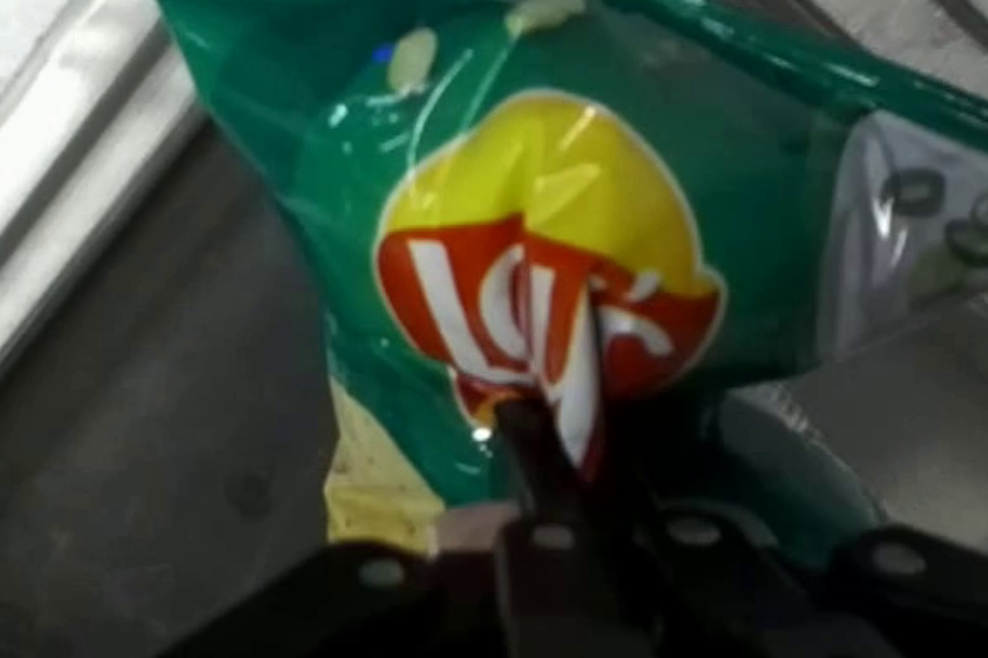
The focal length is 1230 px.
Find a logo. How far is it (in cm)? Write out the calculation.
Position in the image: (547, 281)
Endpoints: (451, 143), (645, 392)
Size in pixels = sqrt((645 - 451)**2 + (392 - 143)**2) = 316 px
True size ~ 3.8 cm
Depth = focal length * true size / size in pixels = 1230 * 3.8 / 316 = 14.8 cm
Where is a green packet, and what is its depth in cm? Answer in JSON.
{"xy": [630, 197], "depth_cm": 13.9}
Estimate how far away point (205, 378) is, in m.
0.488
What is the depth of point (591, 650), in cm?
10.0
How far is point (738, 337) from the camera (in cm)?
14.5
